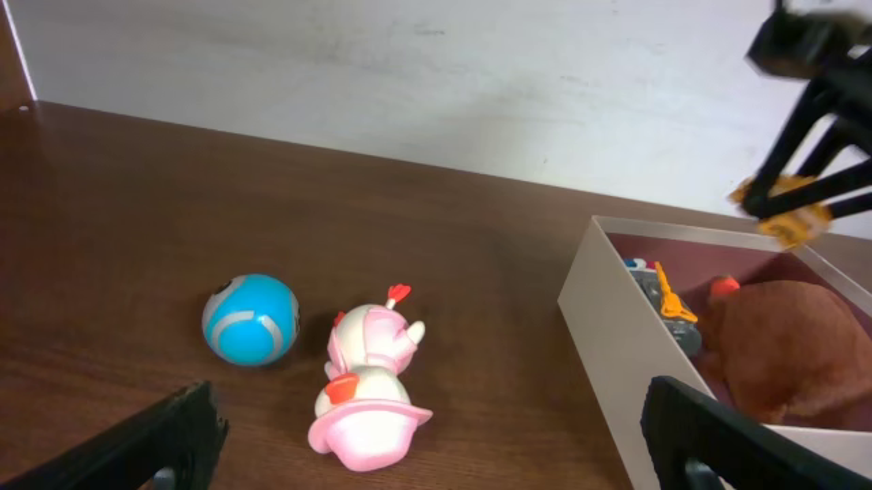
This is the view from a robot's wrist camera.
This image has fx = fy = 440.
Taken left-right from the claw, the pink-and-white toy seen at (368,421) is located 3.5 centimeters to the left.
The Euclidean distance from the gripper fingertips to the blue ball is 20.3 centimeters.
Distance from the claw tips to the brown plush is estimated at 32.1 centimeters.
